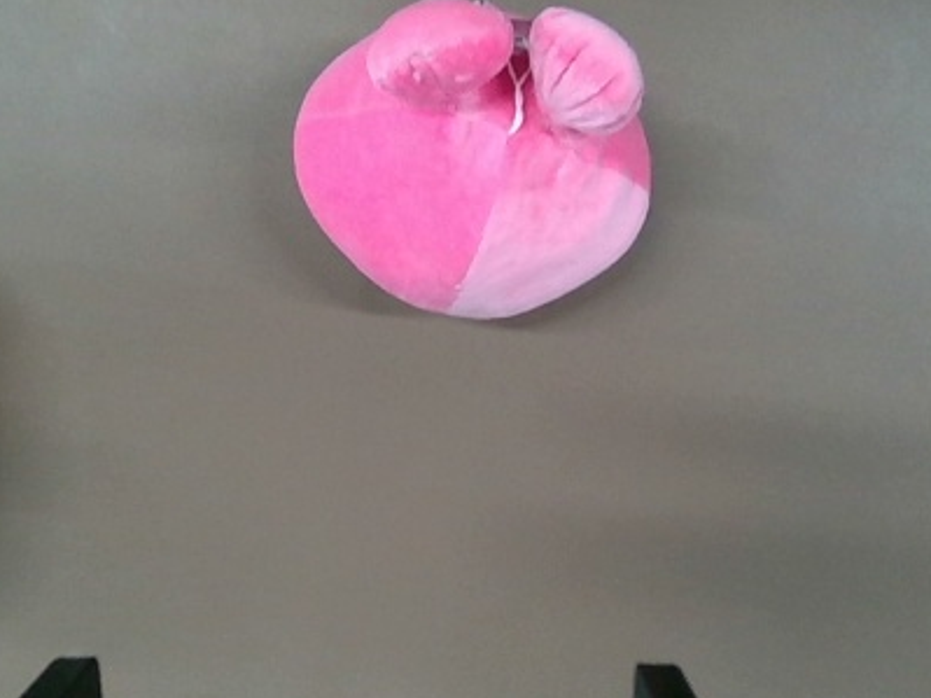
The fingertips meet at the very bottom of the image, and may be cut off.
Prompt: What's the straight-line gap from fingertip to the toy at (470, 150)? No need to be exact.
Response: Approx. 280mm

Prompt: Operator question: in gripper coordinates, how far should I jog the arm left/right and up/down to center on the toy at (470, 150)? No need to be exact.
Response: 28mm to the right / 123mm up

